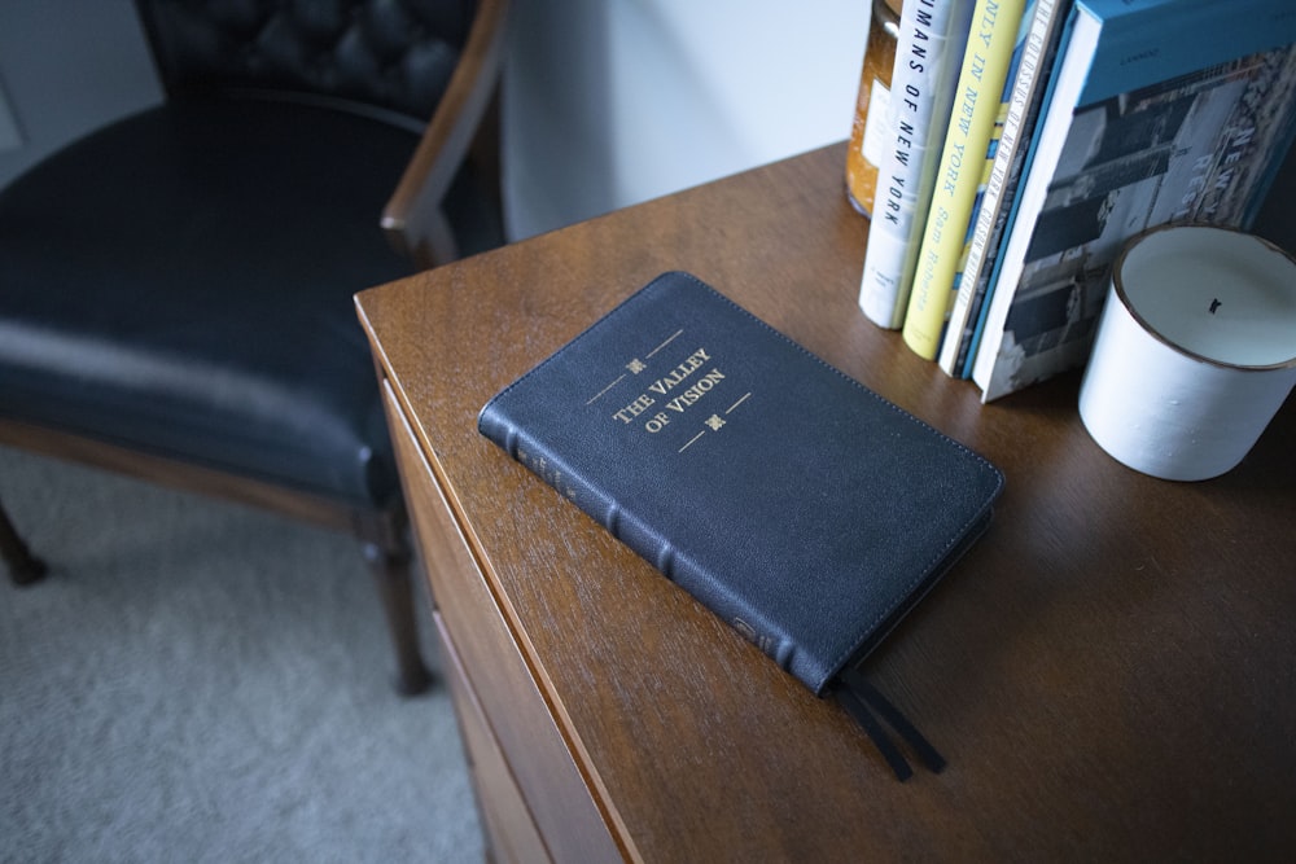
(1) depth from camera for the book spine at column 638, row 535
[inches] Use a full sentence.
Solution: From where the picture was taken, the book spine at column 638, row 535 is about 21 in away.
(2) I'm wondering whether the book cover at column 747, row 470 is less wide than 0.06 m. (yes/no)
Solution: No.
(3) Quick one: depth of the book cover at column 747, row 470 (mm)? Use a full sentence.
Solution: The book cover at column 747, row 470 has a depth from the camera of 542 mm.
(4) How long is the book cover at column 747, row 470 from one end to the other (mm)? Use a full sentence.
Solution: In the real world, the longest dimension of the book cover at column 747, row 470 is about 167 mm.
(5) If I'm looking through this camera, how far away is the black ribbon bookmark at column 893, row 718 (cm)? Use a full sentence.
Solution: The black ribbon bookmark at column 893, row 718 has a depth from the camera of 49 cm.
